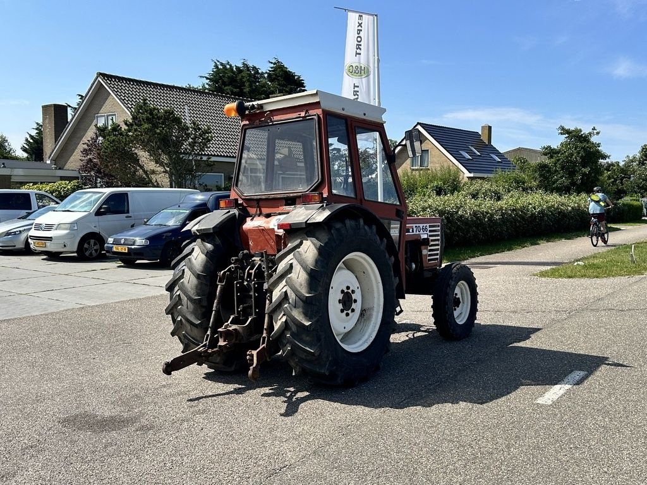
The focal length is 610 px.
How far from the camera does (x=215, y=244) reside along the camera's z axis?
5.54 meters

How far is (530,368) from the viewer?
5.69 meters

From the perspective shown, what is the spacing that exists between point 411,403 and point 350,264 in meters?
1.34

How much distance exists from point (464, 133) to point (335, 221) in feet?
134

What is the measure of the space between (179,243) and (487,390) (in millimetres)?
11106

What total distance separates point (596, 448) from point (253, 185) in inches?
145

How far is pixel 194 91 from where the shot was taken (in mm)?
32938

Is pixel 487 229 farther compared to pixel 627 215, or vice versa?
pixel 627 215

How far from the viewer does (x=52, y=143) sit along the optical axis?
36844mm

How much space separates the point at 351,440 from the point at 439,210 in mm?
13182

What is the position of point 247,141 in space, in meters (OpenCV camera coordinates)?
(-0.75, -1.00, 6.06)

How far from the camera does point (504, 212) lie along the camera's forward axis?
19.9 m

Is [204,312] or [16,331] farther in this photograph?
[16,331]

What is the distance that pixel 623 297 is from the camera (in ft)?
30.7

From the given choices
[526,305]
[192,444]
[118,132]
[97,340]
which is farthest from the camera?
[118,132]

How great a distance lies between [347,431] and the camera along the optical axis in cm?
421

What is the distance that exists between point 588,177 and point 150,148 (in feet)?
67.4

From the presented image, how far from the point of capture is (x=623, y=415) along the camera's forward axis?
443cm

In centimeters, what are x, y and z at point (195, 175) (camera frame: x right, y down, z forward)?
(-513, -267, 2458)

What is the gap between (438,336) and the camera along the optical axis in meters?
7.09

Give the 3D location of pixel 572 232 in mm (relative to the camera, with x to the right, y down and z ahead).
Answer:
(10061, -422, 24797)

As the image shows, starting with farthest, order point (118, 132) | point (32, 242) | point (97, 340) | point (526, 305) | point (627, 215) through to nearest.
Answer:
point (627, 215) → point (118, 132) → point (32, 242) → point (526, 305) → point (97, 340)

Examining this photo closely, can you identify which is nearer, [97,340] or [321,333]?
[321,333]
